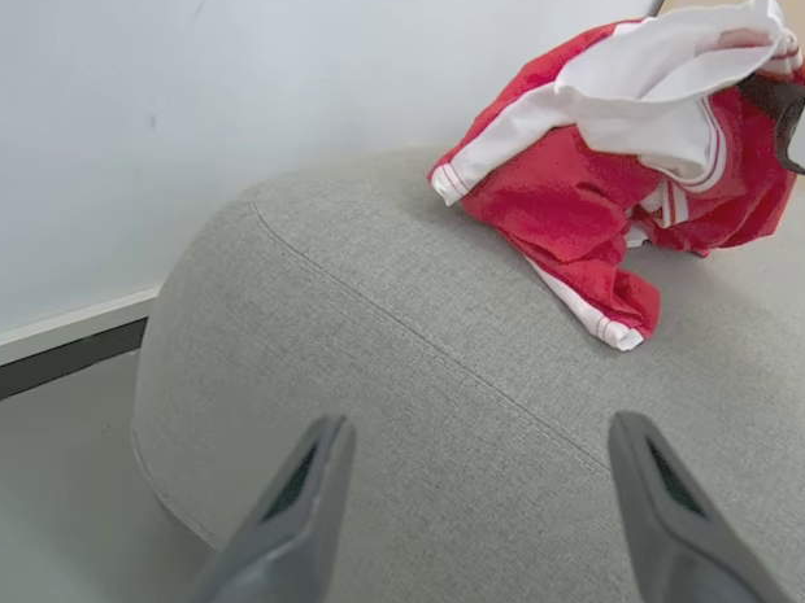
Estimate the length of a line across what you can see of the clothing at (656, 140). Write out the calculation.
Real size ≈ 18.7 cm
Edge pixels: (535, 273), (778, 7)
Apparent size = √((778 - 535)² + (273 - 7)²) = 360 px
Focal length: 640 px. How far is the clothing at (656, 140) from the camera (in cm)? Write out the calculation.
Depth = focal length × real size / apparent size = 640 × 18.7 / 360 = 33.2 cm
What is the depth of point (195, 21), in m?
0.52
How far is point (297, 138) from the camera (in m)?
0.72
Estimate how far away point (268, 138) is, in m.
0.69
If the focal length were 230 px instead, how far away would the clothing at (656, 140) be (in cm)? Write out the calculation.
Depth = focal length × real size / apparent size = 230 × 18.7 / 360 = 11.9 cm
